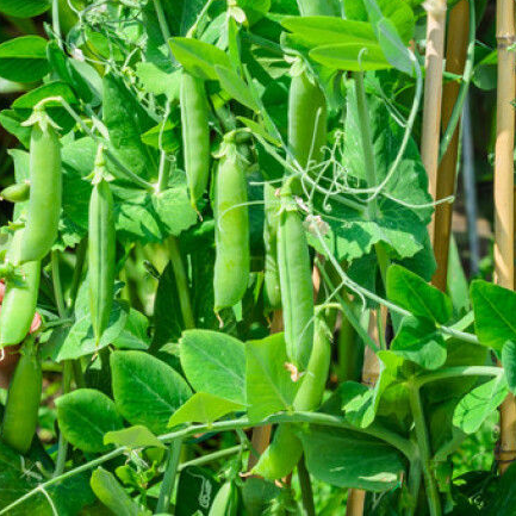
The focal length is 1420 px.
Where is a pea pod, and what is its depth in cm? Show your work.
Pixel: (101, 250)
Opposite edges: (97, 341), (101, 153)
Size in the image = √((101 − 97)² + (341 − 153)²) = 188 px
Physical size ≈ 8.7 cm
Distance from the camera = focal length × physical size ÷ size in the image = 1420 × 8.7 ÷ 188 = 65.7 cm
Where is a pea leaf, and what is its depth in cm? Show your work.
Pixel: (147, 389)
Opposite edges: (114, 352), (169, 416)
Size in the image = √((169 − 114)² + (416 − 352)²) = 84 px
Physical size ≈ 4.0 cm
Distance from the camera = focal length × physical size ÷ size in the image = 1420 × 4.0 ÷ 84 = 67.6 cm
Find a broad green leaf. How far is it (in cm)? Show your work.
Pixel: (340, 42)
Opposite edges: (283, 20), (390, 64)
Size in the image = √((390 − 283)² + (64 − 20)²) = 116 px
Physical size ≈ 4.9 cm
Distance from the camera = focal length × physical size ÷ size in the image = 1420 × 4.9 ÷ 116 = 60.0 cm
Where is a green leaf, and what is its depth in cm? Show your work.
Pixel: (352, 459)
Opposite edges: (303, 445), (402, 473)
Size in the image = √((402 − 303)² + (473 − 445)²) = 103 px
Physical size ≈ 4.8 cm
Distance from the camera = focal length × physical size ÷ size in the image = 1420 × 4.8 ÷ 103 = 66.2 cm
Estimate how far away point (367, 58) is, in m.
0.60
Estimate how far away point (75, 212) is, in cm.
68.4
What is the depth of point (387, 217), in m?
0.65
